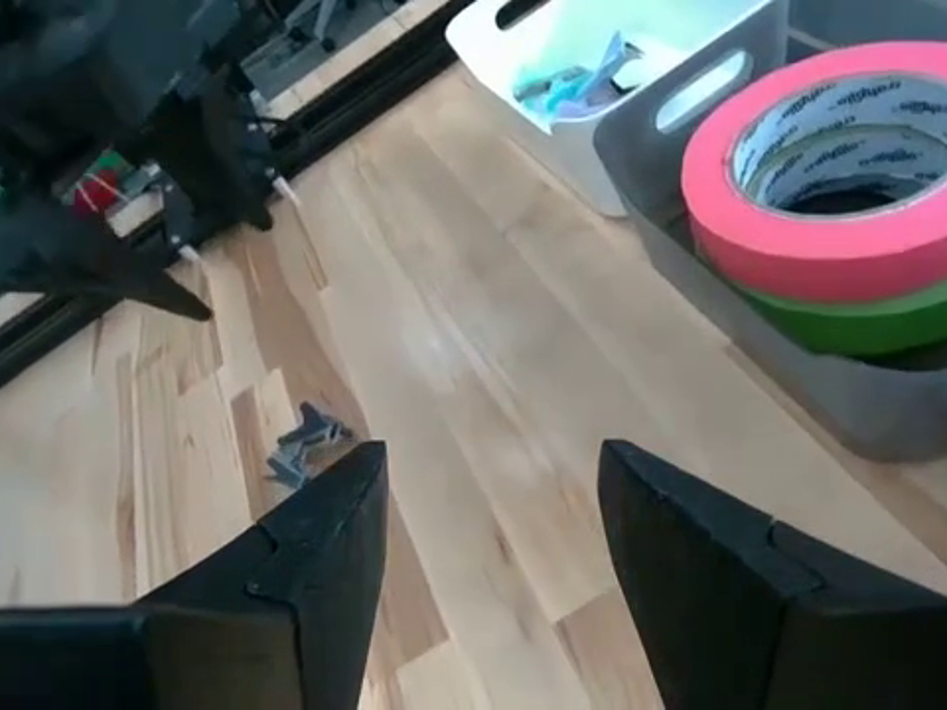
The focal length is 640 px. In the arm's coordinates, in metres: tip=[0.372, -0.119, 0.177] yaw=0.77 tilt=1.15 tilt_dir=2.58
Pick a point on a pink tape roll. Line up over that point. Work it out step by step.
Pink tape roll: at (910, 119)
Spot straight below the gripper: (699, 707)
Error right in the picture ≈ 0.145 m
Error up in the picture ≈ 0.187 m
Picture right, in the arm's axes = (cos(yaw), sin(yaw)) = (cos(0.77), sin(0.77)) = (0.718, 0.696)
Picture up, in the arm's axes = (-sin(yaw), cos(yaw)) = (-0.696, 0.718)
Move = error right · picture right + error up · picture up = 0.145 · (0.718, 0.696) + 0.187 · (-0.696, 0.718) = (-0.026, 0.235) m
Target = tip + move = (0.372, -0.119) + (-0.026, 0.235) = (0.346, 0.116) m
Length of the move = √((-0.026)² + 0.235²) = 0.236 m
Lined up already (within 0.02 m)? 0.236 ≥ 0.02, so no
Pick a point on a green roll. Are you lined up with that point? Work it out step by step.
Green roll: at (888, 326)
Spot straight below the gripper: (699, 707)
Error right in the picture ≈ 0.103 m
Error up in the picture ≈ 0.103 m
Picture right, in the arm's axes = (cos(yaw), sin(yaw)) = (cos(0.77), sin(0.77)) = (0.718, 0.696)
Picture up, in the arm's axes = (-sin(yaw), cos(yaw)) = (-0.696, 0.718)
Move = error right · picture right + error up · picture up = 0.103 · (0.718, 0.696) + 0.103 · (-0.696, 0.718) = (0.002, 0.146) m
Target = tip + move = (0.372, -0.119) + (0.002, 0.146) = (0.374, 0.027) m
Length of the move = √(0.002² + 0.146²) = 0.146 m
Lined up (within 0.02 m)? 0.146 ≥ 0.02, so no
